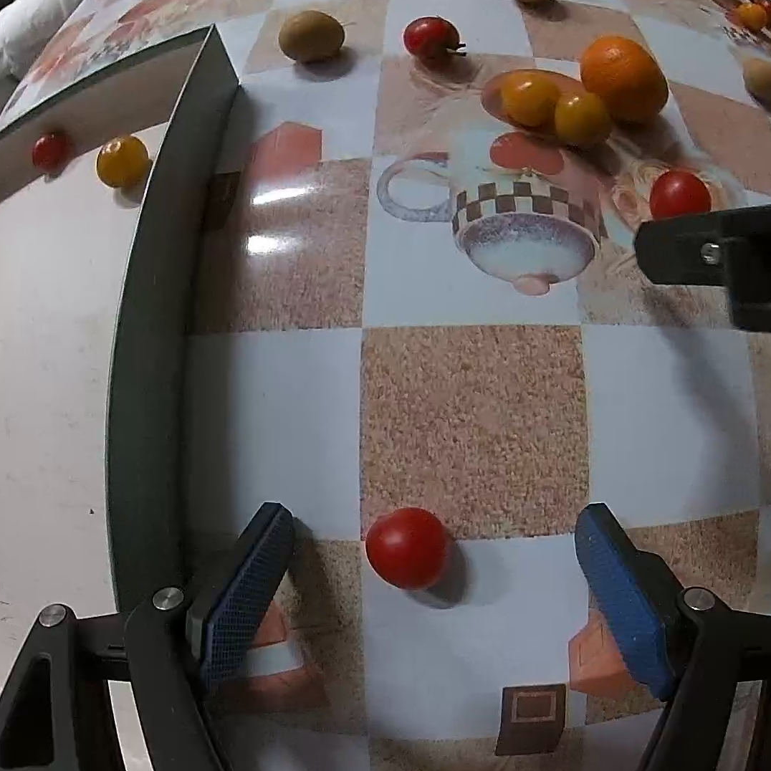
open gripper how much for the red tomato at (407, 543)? 2.1 centimeters
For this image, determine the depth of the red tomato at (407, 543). 10.4 centimeters
